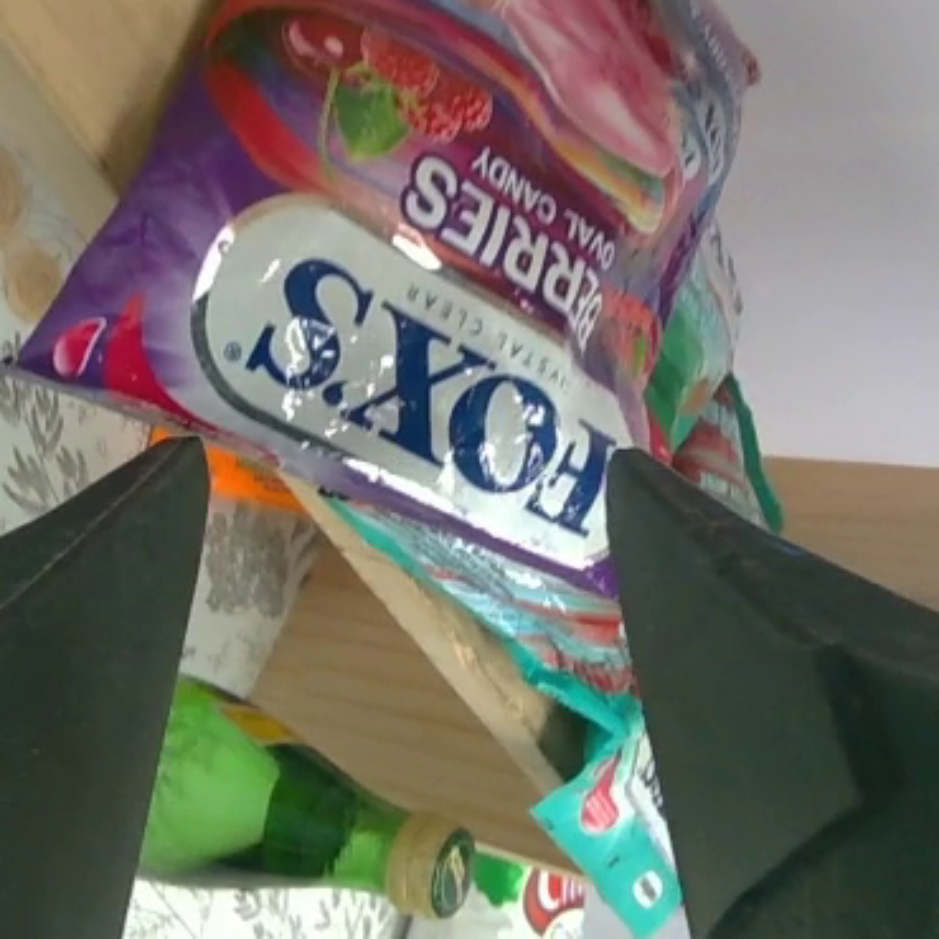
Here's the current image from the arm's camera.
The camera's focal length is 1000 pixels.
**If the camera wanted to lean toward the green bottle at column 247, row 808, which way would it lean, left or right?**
left

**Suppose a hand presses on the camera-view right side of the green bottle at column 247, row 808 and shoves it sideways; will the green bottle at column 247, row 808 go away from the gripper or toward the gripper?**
away from the gripper

